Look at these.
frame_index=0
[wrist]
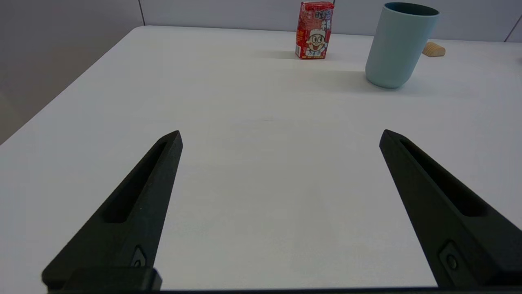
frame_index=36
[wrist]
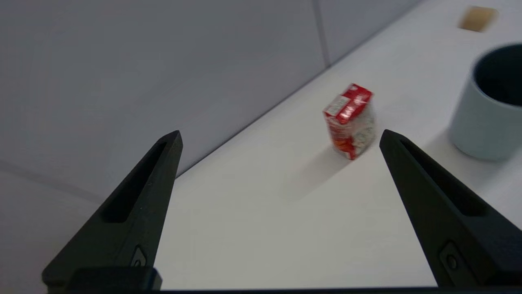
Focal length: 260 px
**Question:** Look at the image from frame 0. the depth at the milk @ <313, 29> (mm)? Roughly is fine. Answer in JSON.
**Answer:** {"answer_mm": 435}

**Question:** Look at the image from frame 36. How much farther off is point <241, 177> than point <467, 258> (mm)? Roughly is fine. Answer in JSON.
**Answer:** {"answer_mm": 324}

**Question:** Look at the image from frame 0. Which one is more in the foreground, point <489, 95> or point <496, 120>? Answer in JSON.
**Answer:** {"answer": "point <496, 120>"}

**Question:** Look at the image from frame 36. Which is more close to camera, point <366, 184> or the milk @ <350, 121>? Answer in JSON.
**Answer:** {"answer": "milk @ <350, 121>"}

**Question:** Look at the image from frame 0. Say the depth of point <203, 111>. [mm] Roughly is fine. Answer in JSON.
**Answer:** {"answer_mm": 329}

